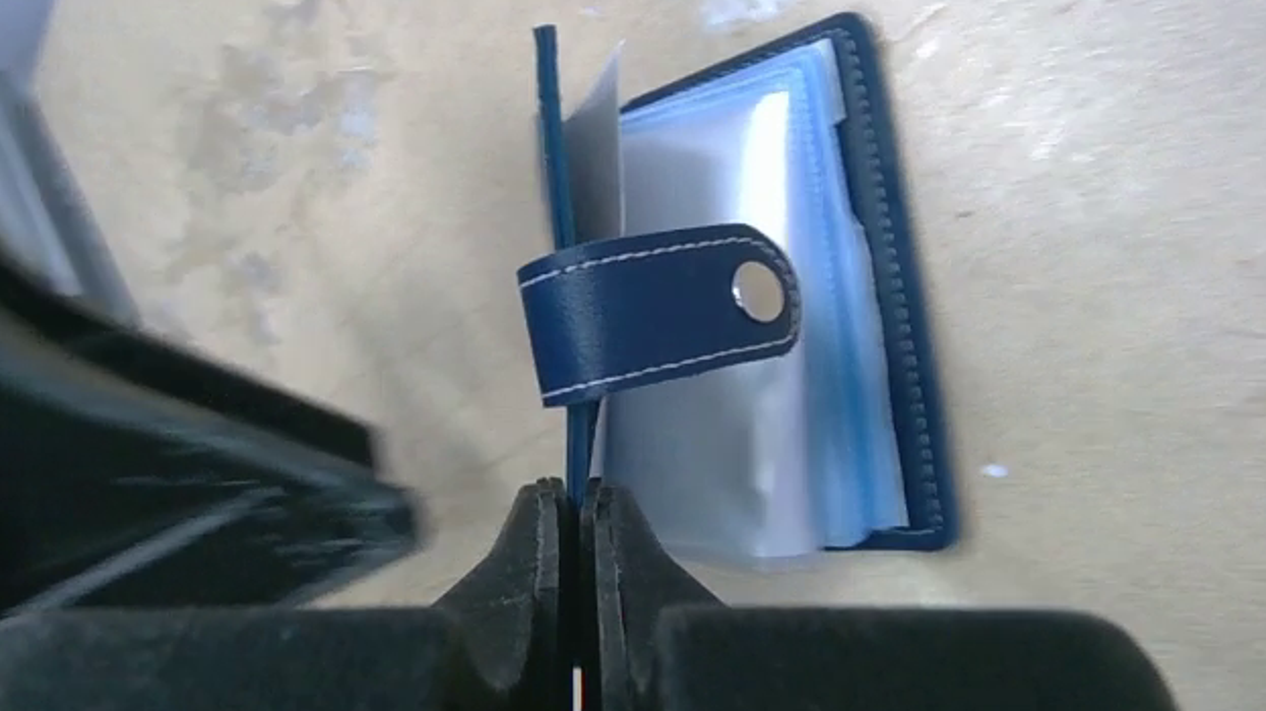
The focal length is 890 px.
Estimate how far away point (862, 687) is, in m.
0.032
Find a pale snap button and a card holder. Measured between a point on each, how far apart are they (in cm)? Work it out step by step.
Pale snap button: pixel (758, 293), depth ~ 13.9 cm
Card holder: pixel (633, 303), depth ~ 12.8 cm
Difference in the image plane ~ 2.0 cm
Depth difference = 13.9 - 12.8 = 1.1 cm
Total distance = sqrt(difference in the image plane**2 + depth difference**2) = sqrt(2.0**2 + 1.1**2) = 2.3 cm
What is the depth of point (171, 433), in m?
0.151
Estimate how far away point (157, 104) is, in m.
0.360
